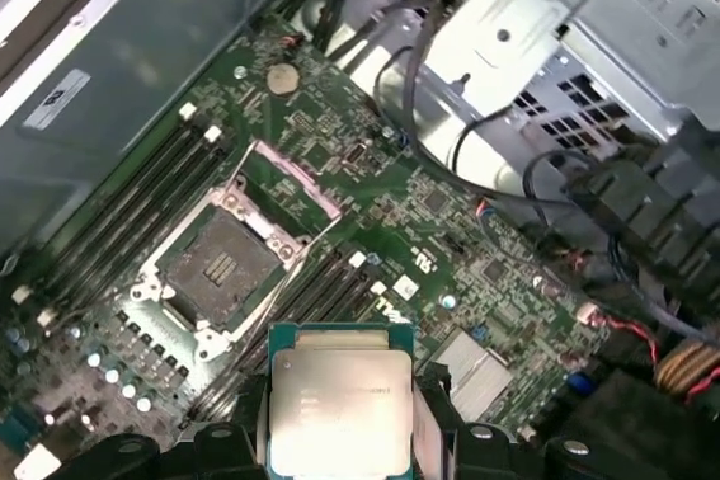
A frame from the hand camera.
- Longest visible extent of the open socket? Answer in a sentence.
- It's 120 mm long.
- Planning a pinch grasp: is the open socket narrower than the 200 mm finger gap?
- yes
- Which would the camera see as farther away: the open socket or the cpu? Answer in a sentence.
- I'd go with the open socket.
